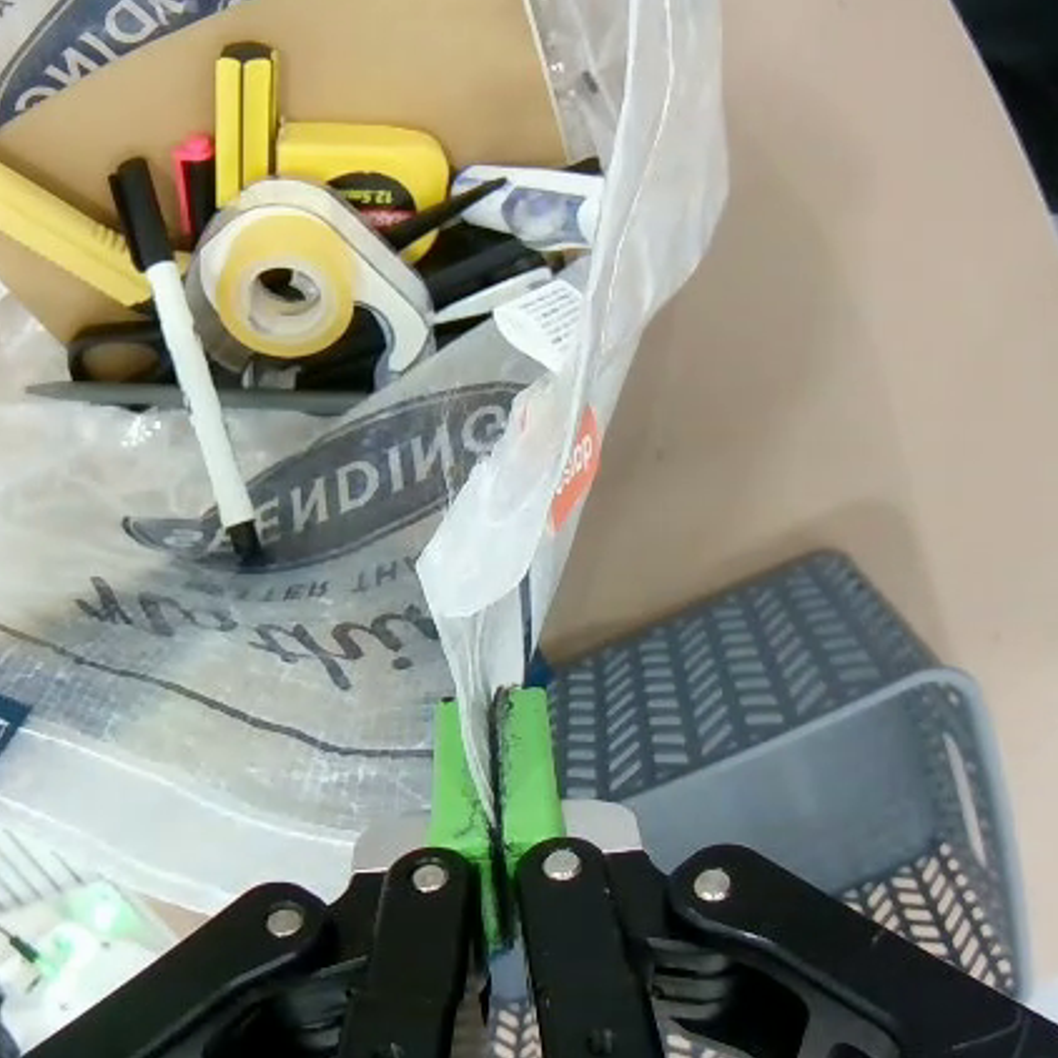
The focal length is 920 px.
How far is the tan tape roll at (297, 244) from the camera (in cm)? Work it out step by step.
Real size ≈ 4.5 cm
Opposite edges: (219, 276), (353, 293)
Size in pixels = √((353 - 219)² + (293 - 276)²) = 135 px
Distance = focal length · real size / size in pixels = 920 · 4.5 / 135 = 30.7 cm
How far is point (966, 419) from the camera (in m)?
0.361
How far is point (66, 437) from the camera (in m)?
0.323
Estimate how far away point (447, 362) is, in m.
0.292
